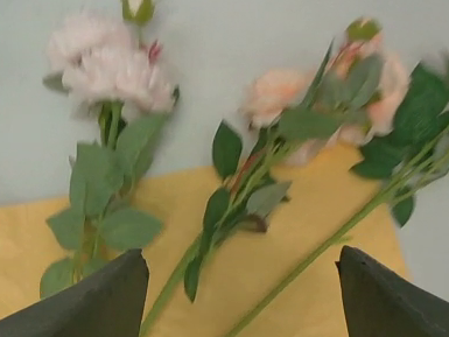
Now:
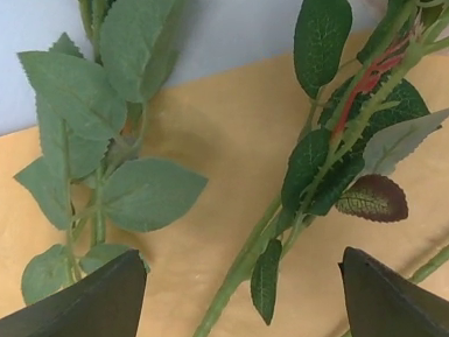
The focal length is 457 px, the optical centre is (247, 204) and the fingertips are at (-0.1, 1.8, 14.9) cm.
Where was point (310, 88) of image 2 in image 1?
[221, 174]
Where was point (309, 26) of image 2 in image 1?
[219, 143]
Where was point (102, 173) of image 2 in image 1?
[102, 216]
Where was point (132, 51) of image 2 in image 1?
[131, 149]
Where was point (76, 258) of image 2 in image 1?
[79, 266]
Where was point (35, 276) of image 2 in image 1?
[49, 279]
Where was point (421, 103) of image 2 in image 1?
[274, 180]
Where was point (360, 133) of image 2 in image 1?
[245, 194]
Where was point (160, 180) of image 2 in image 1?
[135, 222]
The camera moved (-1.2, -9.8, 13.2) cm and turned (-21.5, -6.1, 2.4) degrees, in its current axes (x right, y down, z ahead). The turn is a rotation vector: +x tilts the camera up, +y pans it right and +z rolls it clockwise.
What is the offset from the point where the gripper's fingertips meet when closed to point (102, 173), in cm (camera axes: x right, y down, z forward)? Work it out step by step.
In image 1: (102, 216)
Lens distortion: small
Without the rotation = (102, 216) rotated by (21.5, 6.1, -2.4) degrees = (144, 45)
Shift in y = 45 - 173 = -128 px
Pixels from centre = 45 - 204 = -159 px
Depth = (focal length · move down - pixels from centre · move ahead) / shift = (457 · (-9.8) - (-159) · 13.2) / (-128) = (-4478.6 - (-2098.8)) / (-128) = -2379.8 / (-128) = 18.6 cm
Right of the camera = (x - centre x) · depth / focal length = (102 - 247) · 18.6 / 457 = -5.9 cm
Down from the camera = (y - centre y) · depth / focal length = (173 - 204) · 18.6 / 457 = -1.3 cm
Offset = (right, down, depth) - fingertips = (-5.9, -1.3, 18.6) - (-0.1, 1.8, 14.9) = (-5.8, -3.1, 3.7) cm
Is that point where the fingertips would close? no
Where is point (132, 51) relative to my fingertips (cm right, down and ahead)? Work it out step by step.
In image 1: (131, 149)
Lens distortion: small
Without the rotation = (131, 149) rotated by (21.5, 6.1, -2.4) degrees = (165, -34)
Shift in y = -34 - 51 = -85 px
Pixels from centre = -34 - 204 = -238 px
Depth = (focal length · move down - pixels from centre · move ahead) / shift = (457 · (-9.8) - (-238) · 13.2) / (-85) = (-4478.6 - (-3141.6)) / (-85) = -1337 / (-85) = 15.7 cm
Right of the camera = (x - centre x) · depth / focal length = (132 - 247) · 15.7 / 457 = -4.0 cm
Down from the camera = (y - centre y) · depth / focal length = (51 - 204) · 15.7 / 457 = -5.3 cm
Offset = (right, down, depth) - fingertips = (-4.0, -5.3, 15.7) - (-0.1, 1.8, 14.9) = (-3.9, -7.1, 0.8) cm
Is that point where the fingertips would close? no
